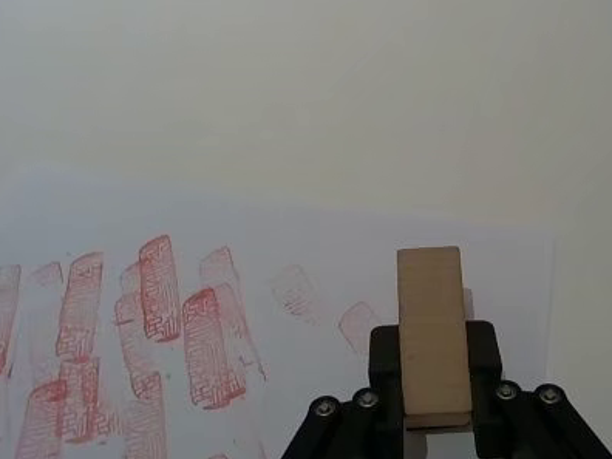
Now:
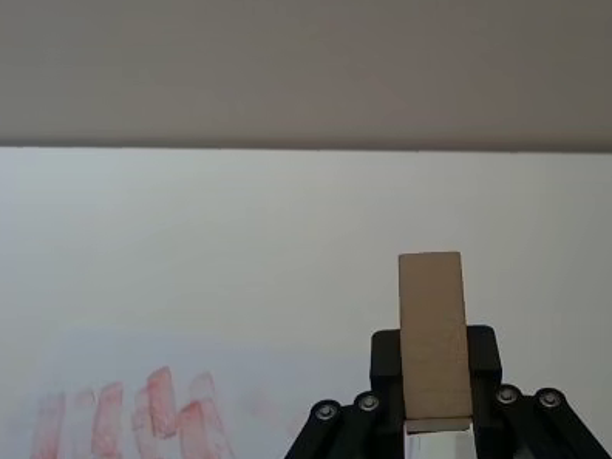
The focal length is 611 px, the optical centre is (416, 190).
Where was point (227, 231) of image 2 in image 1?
[254, 41]
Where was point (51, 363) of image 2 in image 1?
[3, 220]
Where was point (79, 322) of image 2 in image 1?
[43, 163]
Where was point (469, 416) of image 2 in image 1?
on the gripper
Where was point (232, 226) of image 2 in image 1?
[260, 34]
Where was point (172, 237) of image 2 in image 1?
[174, 47]
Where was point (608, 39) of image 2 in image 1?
out of view
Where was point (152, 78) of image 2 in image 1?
out of view
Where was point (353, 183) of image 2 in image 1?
out of view
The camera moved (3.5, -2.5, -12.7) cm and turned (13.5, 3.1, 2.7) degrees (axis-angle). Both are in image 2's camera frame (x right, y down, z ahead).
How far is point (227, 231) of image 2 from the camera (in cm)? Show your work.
In image 1: (254, 41)
Lens distortion: small
With the camera's turn undone = (254, 41) rotated by (-13.5, -3.1, -2.7) degrees = (219, 195)
Shift in y = 195 - 231 = -36 px
Pixels from centre = 195 - 190 = 5 px
Depth = (focal length × move down - pixels from centre × move ahead) / shift = (611 × (-2.5) - 5 × (-12.7)) / (-36) = (-1527.5 - (-63.5)) / (-36) = -1464 / (-36) = 40.7 cm
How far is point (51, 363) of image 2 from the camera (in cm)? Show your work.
In image 1: (3, 220)
Lens distortion: small
With the camera's turn undone = (3, 220) rotated by (-13.5, -3.1, -2.7) degrees = (-62, 396)
Shift in x = -62 - 51 = -113 px
Pixels from centre = -62 - 416 = -478 px
Depth = (focal length × move right - pixels from centre × move ahead) / shift = (611 × 3.5 - (-478) × (-12.7)) / (-113) = (2138.5 - 6070.6) / (-113) = -3932.1 / (-113) = 34.8 cm
